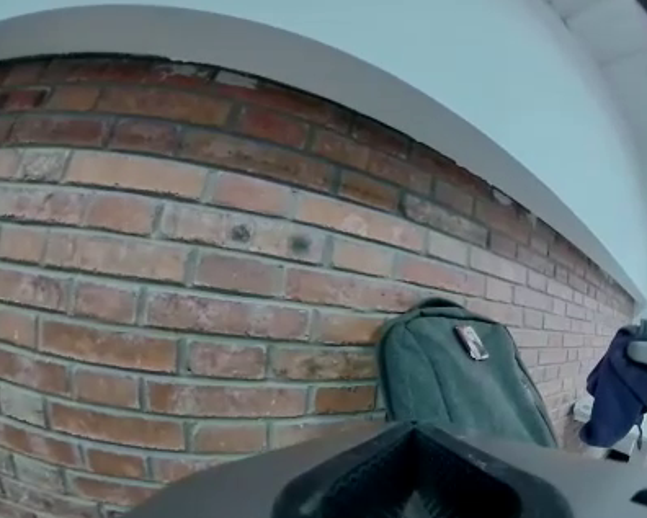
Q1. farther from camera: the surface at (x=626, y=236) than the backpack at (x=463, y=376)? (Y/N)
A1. Y.

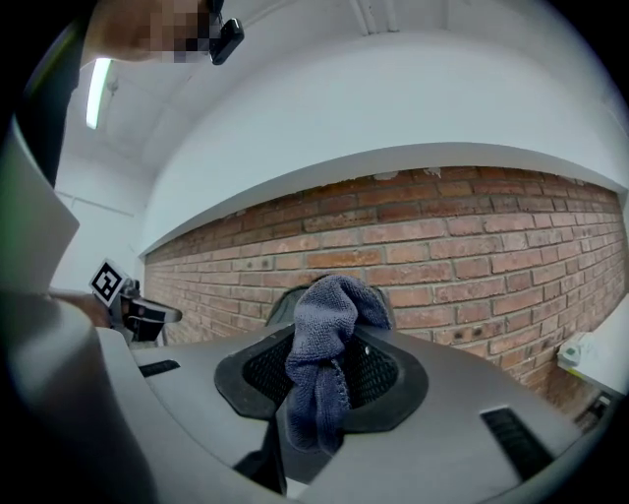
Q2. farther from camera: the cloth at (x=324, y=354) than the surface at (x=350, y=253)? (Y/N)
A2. N.

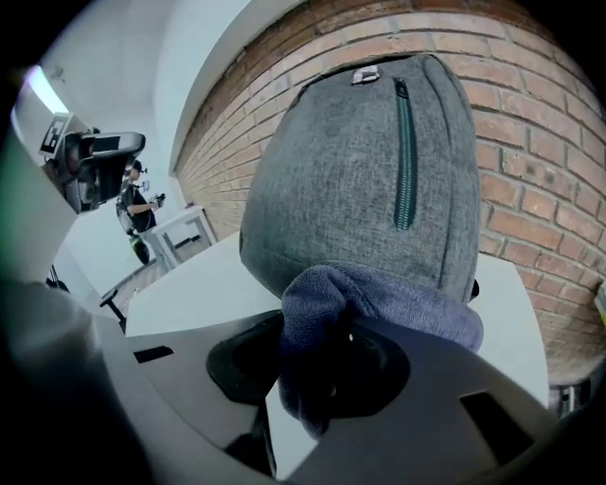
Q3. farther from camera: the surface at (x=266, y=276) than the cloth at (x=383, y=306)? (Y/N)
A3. Y.

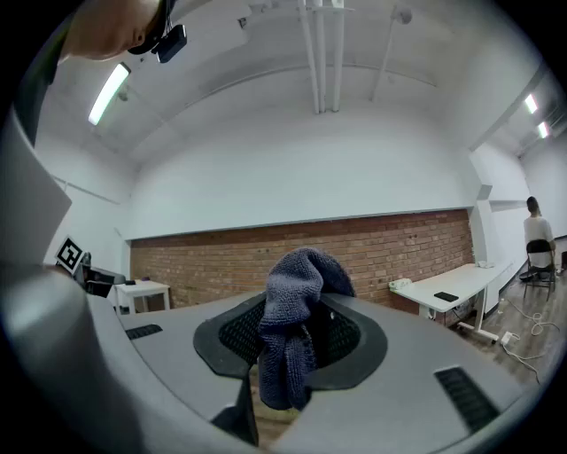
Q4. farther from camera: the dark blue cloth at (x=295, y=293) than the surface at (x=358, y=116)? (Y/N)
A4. N.

